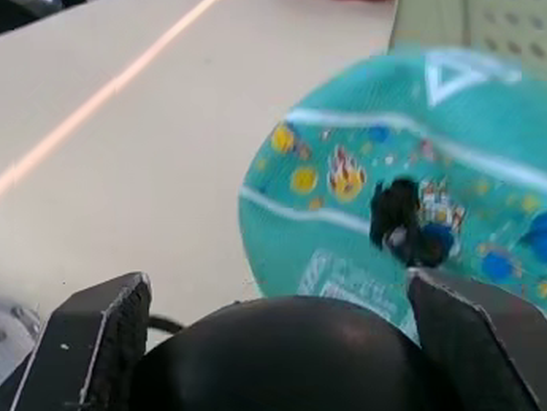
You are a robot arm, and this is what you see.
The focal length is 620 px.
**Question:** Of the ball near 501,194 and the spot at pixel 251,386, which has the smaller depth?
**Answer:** spot at pixel 251,386

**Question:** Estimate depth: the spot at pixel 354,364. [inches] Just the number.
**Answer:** 3.0

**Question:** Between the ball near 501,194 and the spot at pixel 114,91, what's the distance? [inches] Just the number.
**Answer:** 17.3

